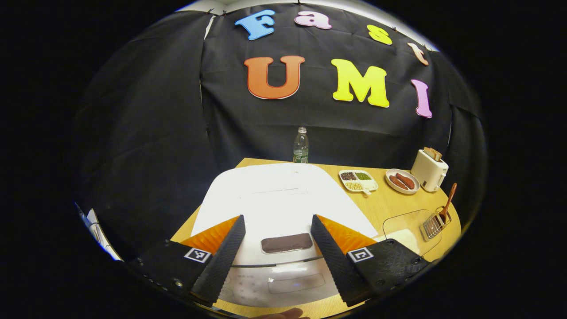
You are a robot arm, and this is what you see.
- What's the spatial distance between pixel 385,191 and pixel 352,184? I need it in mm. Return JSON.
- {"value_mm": 145}
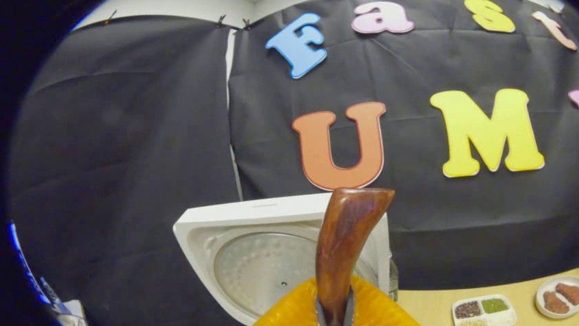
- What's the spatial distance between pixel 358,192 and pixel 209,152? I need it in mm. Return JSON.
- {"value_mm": 811}
